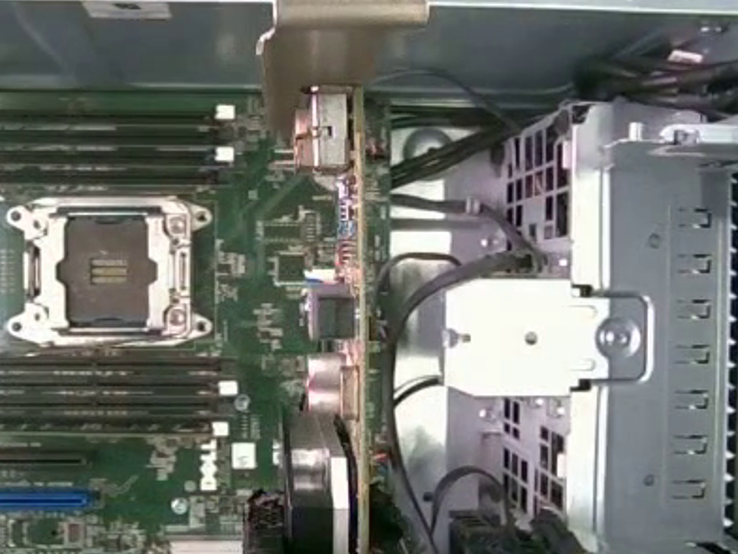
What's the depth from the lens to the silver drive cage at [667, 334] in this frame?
32 cm

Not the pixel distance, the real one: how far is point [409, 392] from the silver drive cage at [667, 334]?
13 cm

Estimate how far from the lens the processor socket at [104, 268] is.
36 cm

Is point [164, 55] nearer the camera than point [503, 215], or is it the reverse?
Point [164, 55]

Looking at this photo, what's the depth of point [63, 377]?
36 cm

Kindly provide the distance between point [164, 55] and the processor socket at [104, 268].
11 cm

